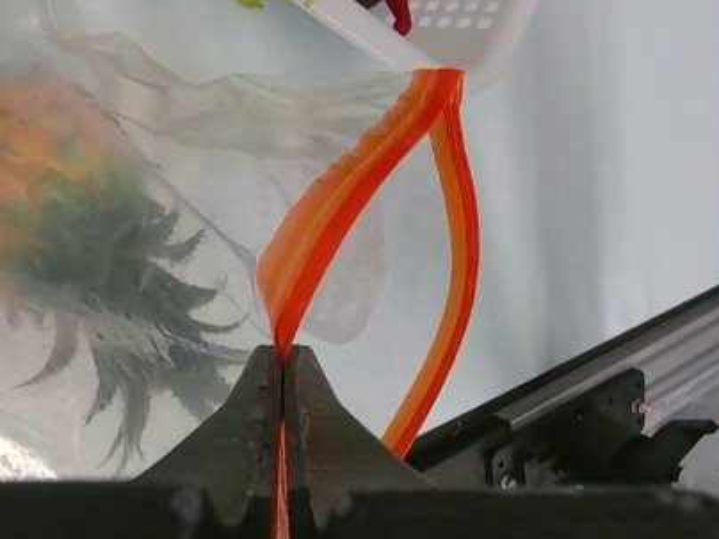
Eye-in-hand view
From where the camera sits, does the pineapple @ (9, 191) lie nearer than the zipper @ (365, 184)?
no
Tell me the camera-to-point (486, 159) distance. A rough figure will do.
21 inches
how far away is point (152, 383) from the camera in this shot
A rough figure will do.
16 inches
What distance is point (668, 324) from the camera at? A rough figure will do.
29 inches
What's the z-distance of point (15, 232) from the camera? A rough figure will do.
14 inches
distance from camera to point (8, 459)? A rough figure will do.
15 inches
